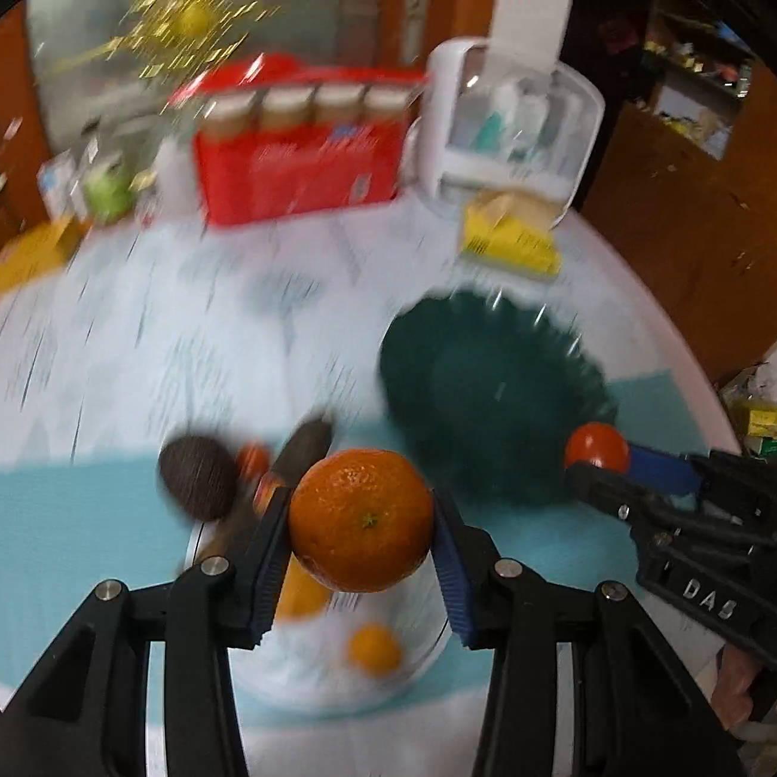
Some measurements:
Operator: Determine the physical width of the tangerine at (359,511). Measure in cm. Format: JSON
Robot: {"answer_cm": 4.0}
Operator: How far apart, point to point, are the dark green scalloped plate at (489,389) and the red tomato at (598,443) in cm? Format: JSON
Robot: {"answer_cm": 18.1}
